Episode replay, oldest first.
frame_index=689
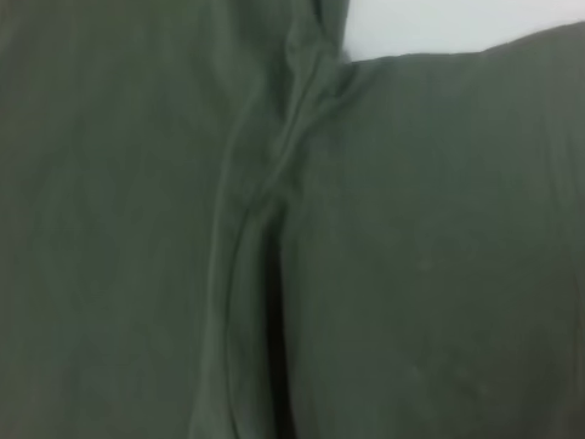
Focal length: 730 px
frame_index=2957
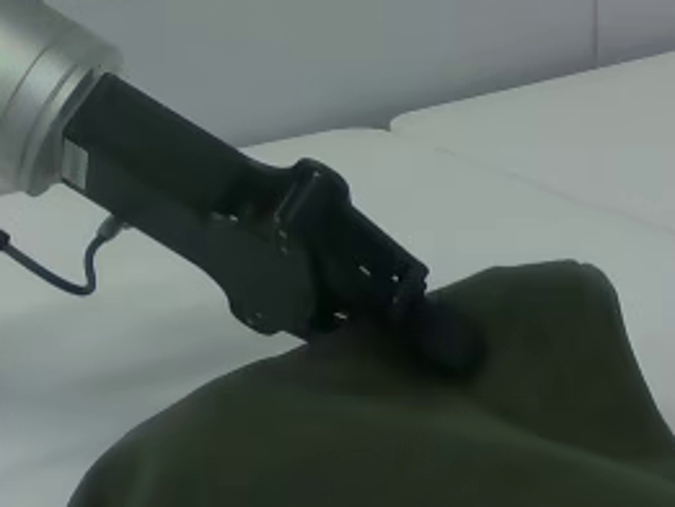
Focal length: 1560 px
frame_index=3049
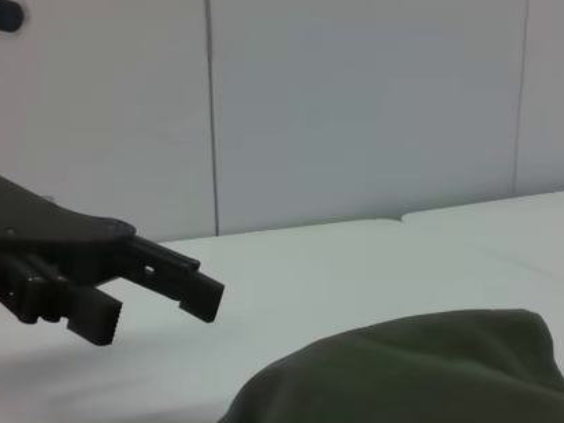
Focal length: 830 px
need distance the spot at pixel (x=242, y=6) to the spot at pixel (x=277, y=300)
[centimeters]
33.0 cm
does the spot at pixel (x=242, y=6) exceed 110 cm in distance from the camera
No
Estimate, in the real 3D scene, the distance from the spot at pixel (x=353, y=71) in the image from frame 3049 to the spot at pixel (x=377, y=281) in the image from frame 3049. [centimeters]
29.3 cm
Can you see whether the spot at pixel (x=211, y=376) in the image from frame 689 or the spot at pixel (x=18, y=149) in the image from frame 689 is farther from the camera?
The spot at pixel (x=18, y=149) in the image from frame 689
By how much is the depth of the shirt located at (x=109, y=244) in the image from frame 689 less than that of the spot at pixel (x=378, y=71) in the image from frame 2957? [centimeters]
74.2 cm
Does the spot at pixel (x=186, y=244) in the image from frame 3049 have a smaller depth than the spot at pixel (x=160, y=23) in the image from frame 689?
No
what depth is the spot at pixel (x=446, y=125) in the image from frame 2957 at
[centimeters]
100.0 cm
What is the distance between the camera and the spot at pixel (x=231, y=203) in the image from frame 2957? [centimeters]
52.5 cm
